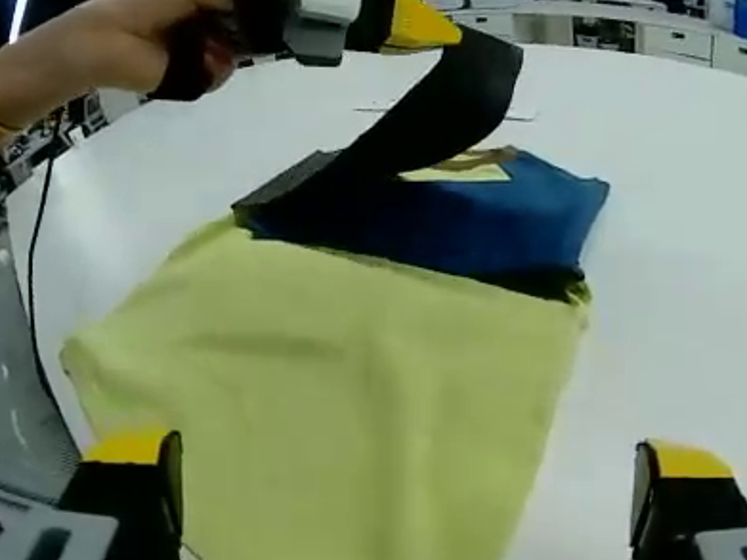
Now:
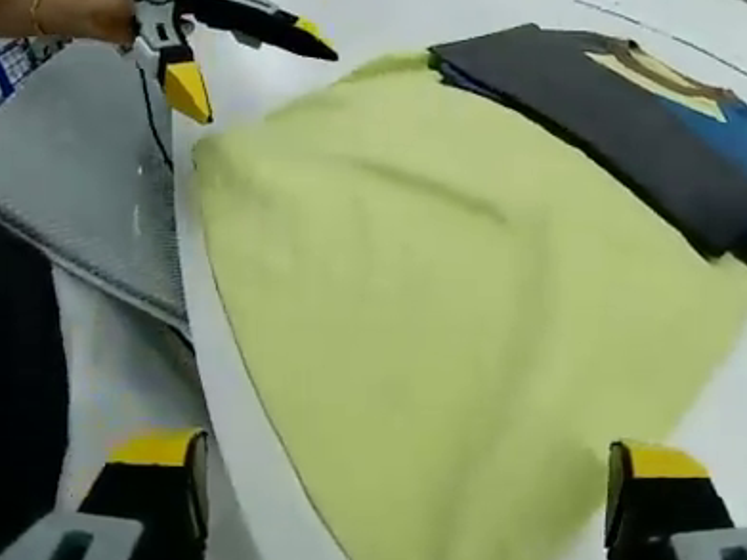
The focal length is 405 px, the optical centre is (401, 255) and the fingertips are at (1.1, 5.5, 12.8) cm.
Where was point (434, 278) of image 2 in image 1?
[297, 419]
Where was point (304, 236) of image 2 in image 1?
[182, 414]
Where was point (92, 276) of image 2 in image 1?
[13, 495]
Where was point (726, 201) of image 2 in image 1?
[524, 252]
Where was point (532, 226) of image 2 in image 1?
[362, 346]
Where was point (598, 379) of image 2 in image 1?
[460, 447]
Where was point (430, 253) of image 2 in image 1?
[286, 399]
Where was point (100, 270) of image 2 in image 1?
[18, 488]
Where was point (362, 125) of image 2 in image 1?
[196, 300]
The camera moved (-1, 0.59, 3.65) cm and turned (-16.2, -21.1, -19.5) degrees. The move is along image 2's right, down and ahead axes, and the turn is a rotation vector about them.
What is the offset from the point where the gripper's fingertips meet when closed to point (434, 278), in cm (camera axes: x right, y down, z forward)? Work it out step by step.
Match in image 1: (297, 419)
Lens distortion: too large to triangulate
Depth by eye ≈ 18.8 cm
Right of the camera = (x − centre x) × depth ÷ focal length = (434 − 401) × 18.8 ÷ 405 = 1.5 cm
Down from the camera = (y − centre y) × depth ÷ focal length = (278 − 255) × 18.8 ÷ 405 = 1.1 cm
From the fingertips = (right, down, depth) − fingertips = (1.5, 1.1, 18.8) − (1.1, 5.5, 12.8) = (0.4, -4.4, 6.0) cm
Between the fingers? no
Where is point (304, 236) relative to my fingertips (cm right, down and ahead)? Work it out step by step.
Match in image 1: (182, 414)
Lens distortion: too large to triangulate
Depth by eye ≈ 22.2 cm
Right of the camera = (x − centre x) × depth ÷ focal length = (304 − 401) × 22.2 ÷ 405 = -5.3 cm
Down from the camera = (y − centre y) × depth ÷ focal length = (236 − 255) × 22.2 ÷ 405 = -1.0 cm
From the fingertips = (right, down, depth) − fingertips = (-5.3, -1.0, 22.2) − (1.1, 5.5, 12.8) = (-6.4, -6.5, 9.4) cm
Between the fingers? no
